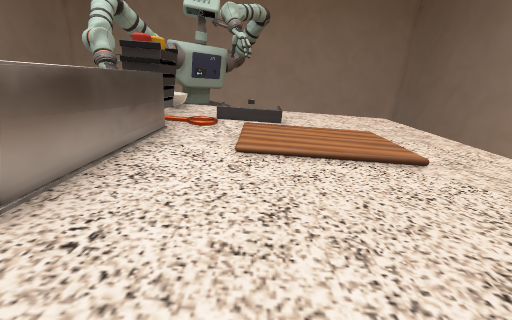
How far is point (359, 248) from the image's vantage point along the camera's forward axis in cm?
20.9

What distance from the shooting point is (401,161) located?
0.44m

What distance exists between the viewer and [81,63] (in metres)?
4.75

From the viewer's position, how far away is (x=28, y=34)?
12.517 ft

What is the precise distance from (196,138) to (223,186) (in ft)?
0.82

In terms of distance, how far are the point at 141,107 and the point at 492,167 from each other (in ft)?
2.29

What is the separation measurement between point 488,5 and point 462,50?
0.53m

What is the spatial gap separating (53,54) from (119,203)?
5636mm

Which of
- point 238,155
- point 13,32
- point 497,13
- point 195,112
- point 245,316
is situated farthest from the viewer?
point 13,32

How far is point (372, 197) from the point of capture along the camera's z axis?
0.31 metres

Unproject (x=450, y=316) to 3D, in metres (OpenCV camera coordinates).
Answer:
(0.121, 0.097, 0.152)

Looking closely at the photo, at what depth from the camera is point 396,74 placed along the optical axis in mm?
4704

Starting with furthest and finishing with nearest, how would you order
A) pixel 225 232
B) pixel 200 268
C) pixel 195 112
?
pixel 195 112
pixel 225 232
pixel 200 268

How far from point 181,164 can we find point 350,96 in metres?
5.06

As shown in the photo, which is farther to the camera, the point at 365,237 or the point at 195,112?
the point at 195,112

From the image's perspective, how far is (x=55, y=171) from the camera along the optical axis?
0.923 feet

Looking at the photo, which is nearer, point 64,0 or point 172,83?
point 172,83

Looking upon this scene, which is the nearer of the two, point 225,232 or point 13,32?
point 225,232

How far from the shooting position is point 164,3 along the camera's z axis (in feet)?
14.44

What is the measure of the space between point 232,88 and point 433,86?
11.237 feet

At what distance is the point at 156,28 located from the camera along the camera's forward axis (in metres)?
4.53

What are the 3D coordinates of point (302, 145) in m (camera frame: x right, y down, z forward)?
(0.091, -0.028, 0.475)

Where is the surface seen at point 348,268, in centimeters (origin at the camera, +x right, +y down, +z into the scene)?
(7.0, 8.2, 18.5)
